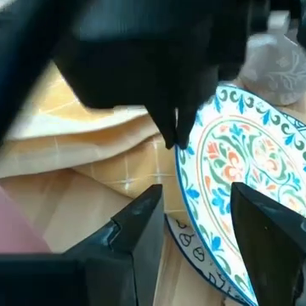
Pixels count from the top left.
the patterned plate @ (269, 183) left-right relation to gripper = right
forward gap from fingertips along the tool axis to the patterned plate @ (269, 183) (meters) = 0.150
